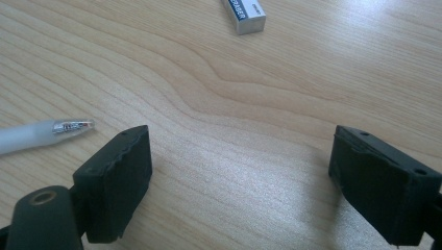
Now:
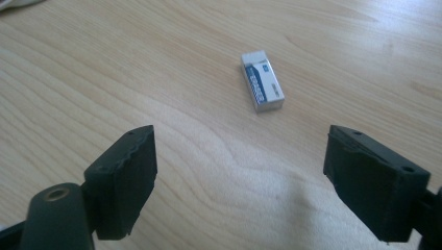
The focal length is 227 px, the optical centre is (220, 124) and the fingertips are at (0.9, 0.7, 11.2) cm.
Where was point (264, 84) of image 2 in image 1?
[245, 5]
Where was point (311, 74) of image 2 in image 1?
[291, 4]
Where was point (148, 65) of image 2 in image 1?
out of view
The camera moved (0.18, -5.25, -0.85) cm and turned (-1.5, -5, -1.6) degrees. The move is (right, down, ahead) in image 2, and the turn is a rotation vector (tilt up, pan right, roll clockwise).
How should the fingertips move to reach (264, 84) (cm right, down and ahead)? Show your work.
In image 1: (245, 5)
Lens distortion: small
With the camera's turn undone = (245, 5) rotated by (1.5, 5, 1.6) degrees = (269, -3)
Shift in y = -3 - 84 = -87 px
Pixels from centre = -3 - 124 = -127 px
Depth = (focal length · move down - pixels from centre · move ahead) / shift = (227 · (-5.25) - (-127) · (-0.85)) / (-87) = (-1191.75 - 107.95) / (-87) = -1299.7 / (-87) = 14.9 cm
Right of the camera = (x - centre x) · depth / focal length = (264 - 220) · 14.9 / 227 = 2.9 cm
Down from the camera = (y - centre y) · depth / focal length = (84 - 124) · 14.9 / 227 = -2.6 cm
Offset = (right, down, depth) - fingertips = (2.9, -2.6, 14.9) - (0.9, 0.7, 11.2) = (2.0, -3.3, 3.7) cm
Between the fingers? no
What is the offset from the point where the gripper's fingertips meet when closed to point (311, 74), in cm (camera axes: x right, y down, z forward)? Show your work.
In image 1: (291, 4)
Lens distortion: small
With the camera's turn undone = (291, 4) rotated by (1.5, 5, 1.6) degrees = (318, -5)
Shift in y = -5 - 74 = -79 px
Pixels from centre = -5 - 124 = -129 px
Depth = (focal length · move down - pixels from centre · move ahead) / shift = (227 · (-5.25) - (-129) · (-0.85)) / (-79) = (-1191.75 - 109.65) / (-79) = -1301.4 / (-79) = 16.5 cm
Right of the camera = (x - centre x) · depth / focal length = (311 - 220) · 16.5 / 227 = 6.6 cm
Down from the camera = (y - centre y) · depth / focal length = (74 - 124) · 16.5 / 227 = -3.6 cm
Offset = (right, down, depth) - fingertips = (6.6, -3.6, 16.5) - (0.9, 0.7, 11.2) = (5.7, -4.3, 5.3) cm
Between the fingers? no
